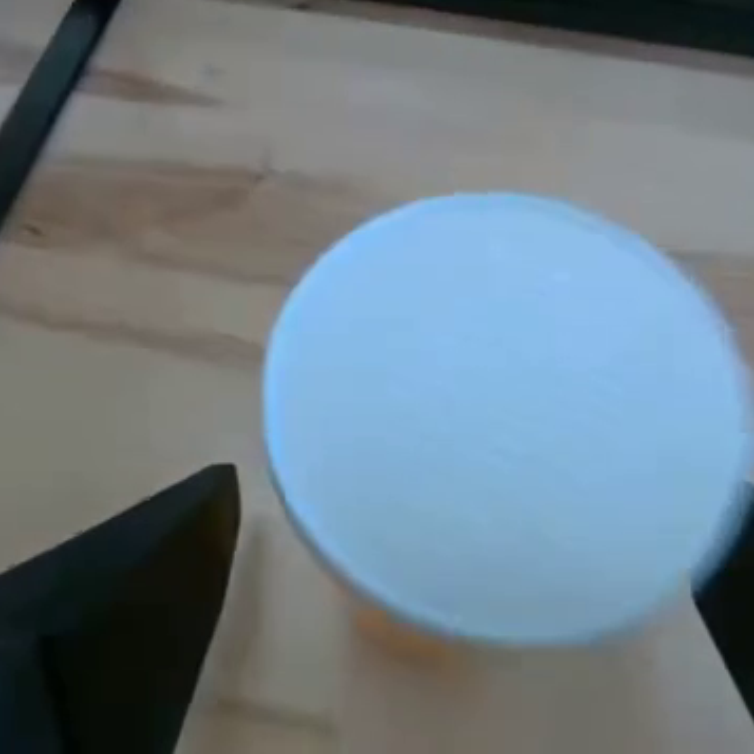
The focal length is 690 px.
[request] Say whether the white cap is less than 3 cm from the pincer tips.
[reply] no
